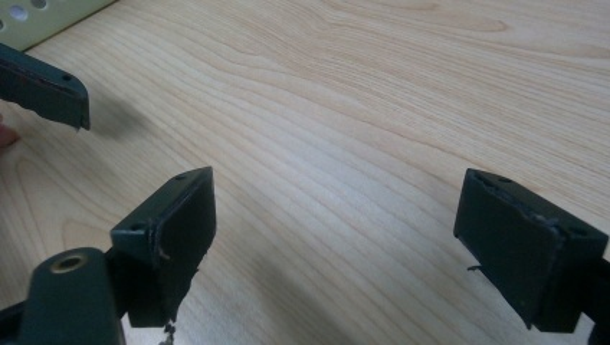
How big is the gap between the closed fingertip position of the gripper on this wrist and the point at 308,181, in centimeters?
2.4

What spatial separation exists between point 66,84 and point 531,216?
0.541 ft

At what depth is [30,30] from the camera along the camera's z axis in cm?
22.2

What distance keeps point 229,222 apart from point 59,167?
10.1 centimetres

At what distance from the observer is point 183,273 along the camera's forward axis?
0.075m

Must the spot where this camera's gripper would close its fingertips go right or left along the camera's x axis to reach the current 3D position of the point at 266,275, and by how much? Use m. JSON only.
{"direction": "left", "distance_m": 0.023}

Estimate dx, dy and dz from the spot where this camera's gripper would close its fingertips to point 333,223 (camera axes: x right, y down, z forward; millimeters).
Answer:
(2, 14, 10)

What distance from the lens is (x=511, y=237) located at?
73mm

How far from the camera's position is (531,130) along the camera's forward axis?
0.438 ft

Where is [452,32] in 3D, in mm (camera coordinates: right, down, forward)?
(84, -80, 176)

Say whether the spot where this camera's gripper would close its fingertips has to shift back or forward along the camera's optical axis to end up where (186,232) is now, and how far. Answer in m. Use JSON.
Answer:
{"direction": "back", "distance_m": 0.036}

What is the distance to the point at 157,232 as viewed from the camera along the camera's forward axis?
0.209ft

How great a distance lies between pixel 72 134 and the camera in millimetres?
170

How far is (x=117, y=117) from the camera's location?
0.569 feet

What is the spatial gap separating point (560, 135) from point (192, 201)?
0.147 m

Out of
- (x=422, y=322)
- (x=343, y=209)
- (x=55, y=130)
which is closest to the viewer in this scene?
(x=422, y=322)

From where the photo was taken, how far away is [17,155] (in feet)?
0.543

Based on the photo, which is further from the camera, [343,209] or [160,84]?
[160,84]

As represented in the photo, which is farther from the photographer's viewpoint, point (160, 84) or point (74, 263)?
point (160, 84)

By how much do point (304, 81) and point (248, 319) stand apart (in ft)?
0.394

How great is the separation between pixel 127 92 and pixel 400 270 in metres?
0.178

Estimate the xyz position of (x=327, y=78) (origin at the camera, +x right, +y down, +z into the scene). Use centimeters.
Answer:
(1.2, -5.1, 16.9)

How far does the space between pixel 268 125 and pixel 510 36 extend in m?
0.139

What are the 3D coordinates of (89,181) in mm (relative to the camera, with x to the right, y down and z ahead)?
(-104, 5, 150)

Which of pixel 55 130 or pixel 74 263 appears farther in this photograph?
pixel 55 130

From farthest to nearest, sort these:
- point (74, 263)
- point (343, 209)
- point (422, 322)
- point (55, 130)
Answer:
point (55, 130)
point (343, 209)
point (422, 322)
point (74, 263)

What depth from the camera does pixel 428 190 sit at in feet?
0.410
